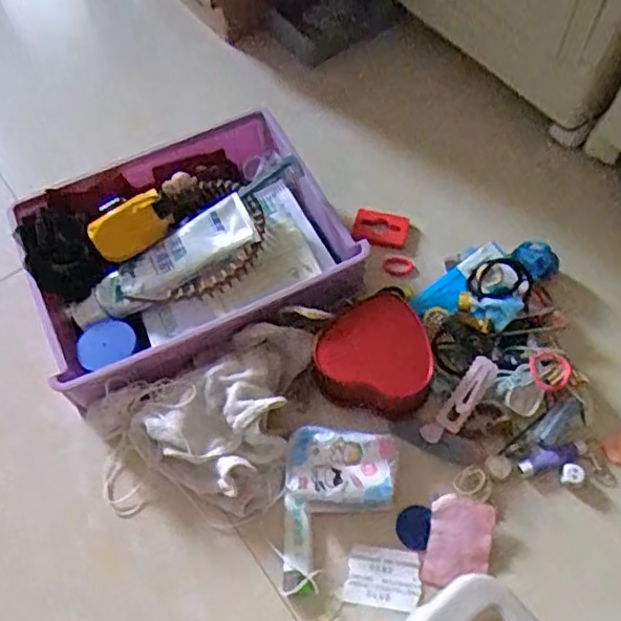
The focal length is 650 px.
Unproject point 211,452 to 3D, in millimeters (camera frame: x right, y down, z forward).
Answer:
(-73, 105, 484)

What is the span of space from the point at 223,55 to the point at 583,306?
0.497m

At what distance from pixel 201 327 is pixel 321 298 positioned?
11.5 cm

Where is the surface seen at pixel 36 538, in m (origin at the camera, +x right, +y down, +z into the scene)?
(-0.212, 0.176, 0.504)

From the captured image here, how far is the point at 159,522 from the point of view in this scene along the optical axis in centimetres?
49.9

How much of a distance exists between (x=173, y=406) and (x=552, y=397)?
291 millimetres

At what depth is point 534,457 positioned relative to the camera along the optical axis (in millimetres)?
499

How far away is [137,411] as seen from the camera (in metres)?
0.501

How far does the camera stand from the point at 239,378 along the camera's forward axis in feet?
1.623

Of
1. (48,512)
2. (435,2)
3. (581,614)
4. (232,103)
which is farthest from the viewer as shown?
(232,103)

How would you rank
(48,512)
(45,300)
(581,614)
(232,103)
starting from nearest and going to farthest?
1. (581,614)
2. (48,512)
3. (45,300)
4. (232,103)

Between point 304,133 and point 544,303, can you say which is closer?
point 544,303

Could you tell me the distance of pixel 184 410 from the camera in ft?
1.611

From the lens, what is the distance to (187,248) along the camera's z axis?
1.705 ft

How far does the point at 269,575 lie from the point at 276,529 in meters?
0.032

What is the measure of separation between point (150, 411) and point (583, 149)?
0.481 meters

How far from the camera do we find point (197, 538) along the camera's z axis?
1.597ft

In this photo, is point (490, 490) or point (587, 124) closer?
point (490, 490)

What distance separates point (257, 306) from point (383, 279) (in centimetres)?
13.4

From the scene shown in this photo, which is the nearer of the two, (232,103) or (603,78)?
(603,78)

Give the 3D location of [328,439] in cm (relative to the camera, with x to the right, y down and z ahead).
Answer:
(1.4, 9.7, 49.3)

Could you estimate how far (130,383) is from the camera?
20.03 inches

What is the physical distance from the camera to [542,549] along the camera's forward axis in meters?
0.473
